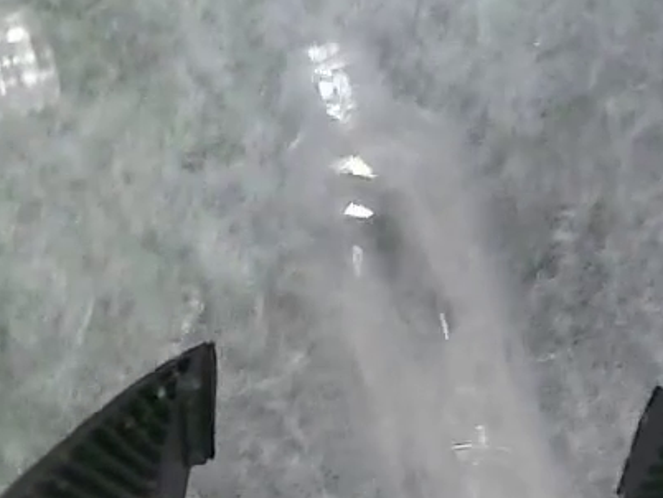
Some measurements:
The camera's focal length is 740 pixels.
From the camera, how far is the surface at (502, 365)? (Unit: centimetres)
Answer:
19.8
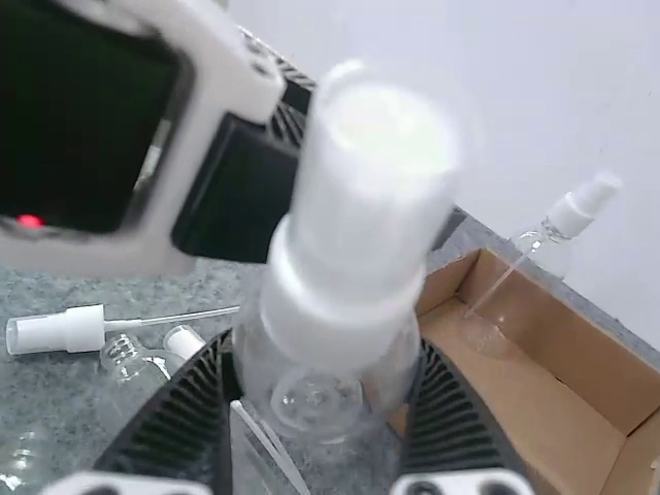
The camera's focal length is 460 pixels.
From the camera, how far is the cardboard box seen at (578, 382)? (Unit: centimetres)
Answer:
32.7
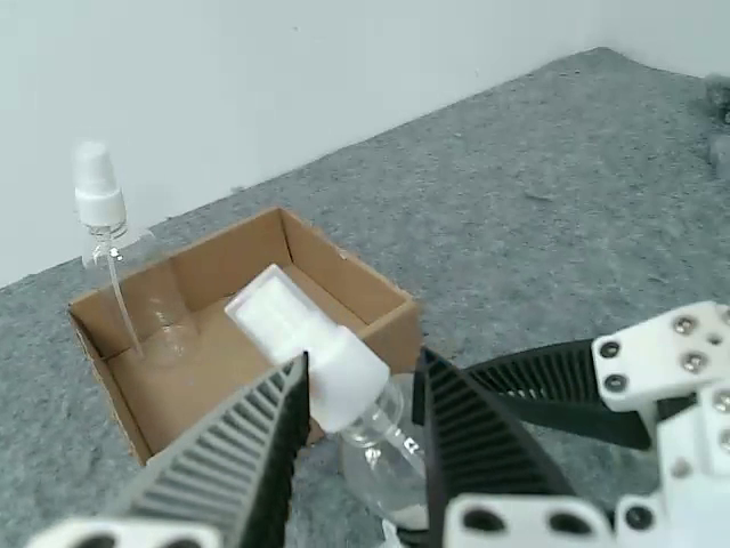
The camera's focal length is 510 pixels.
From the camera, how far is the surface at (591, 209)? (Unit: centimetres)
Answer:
43.7
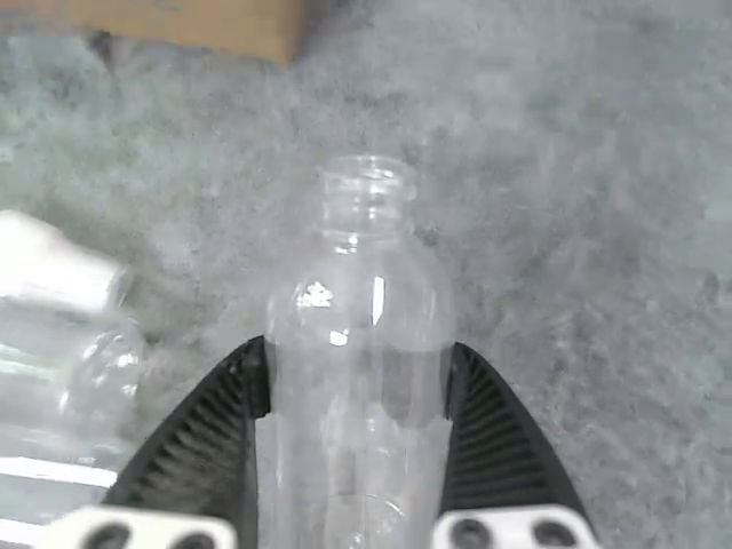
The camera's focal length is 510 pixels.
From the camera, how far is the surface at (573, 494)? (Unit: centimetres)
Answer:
8.3
